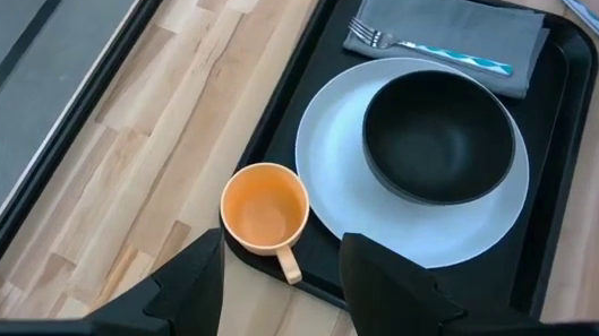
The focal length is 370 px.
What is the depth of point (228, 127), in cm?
48.6
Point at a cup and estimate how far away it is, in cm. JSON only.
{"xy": [264, 198], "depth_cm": 42.3}
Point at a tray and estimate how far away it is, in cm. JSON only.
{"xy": [501, 280], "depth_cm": 40.0}
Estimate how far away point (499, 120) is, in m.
0.403
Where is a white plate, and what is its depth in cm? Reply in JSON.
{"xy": [441, 235], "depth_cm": 41.8}
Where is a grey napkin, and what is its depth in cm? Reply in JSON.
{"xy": [498, 34], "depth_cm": 48.2}
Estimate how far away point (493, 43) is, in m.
0.480
